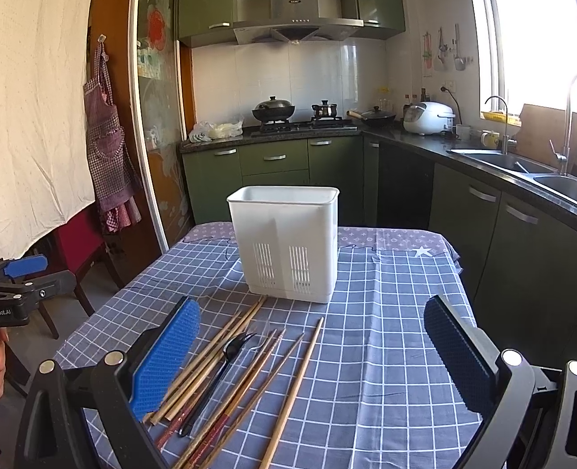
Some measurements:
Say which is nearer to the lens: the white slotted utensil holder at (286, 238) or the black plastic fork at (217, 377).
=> black plastic fork
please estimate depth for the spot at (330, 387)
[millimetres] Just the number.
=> 264
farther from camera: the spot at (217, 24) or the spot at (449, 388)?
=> spot at (217, 24)
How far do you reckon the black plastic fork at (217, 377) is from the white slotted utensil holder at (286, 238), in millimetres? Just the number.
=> 194
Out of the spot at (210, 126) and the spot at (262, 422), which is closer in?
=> spot at (262, 422)
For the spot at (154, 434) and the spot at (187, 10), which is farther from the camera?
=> spot at (187, 10)
